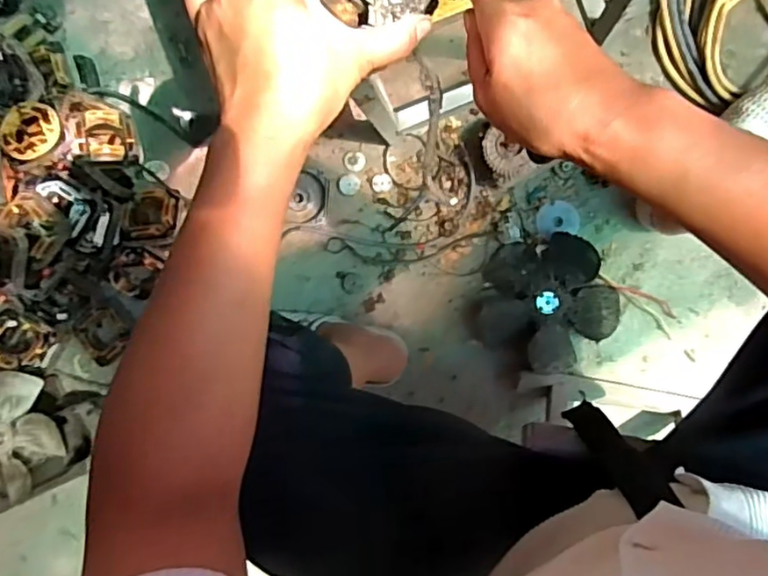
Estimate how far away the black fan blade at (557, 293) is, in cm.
84.8
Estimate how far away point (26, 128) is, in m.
0.810
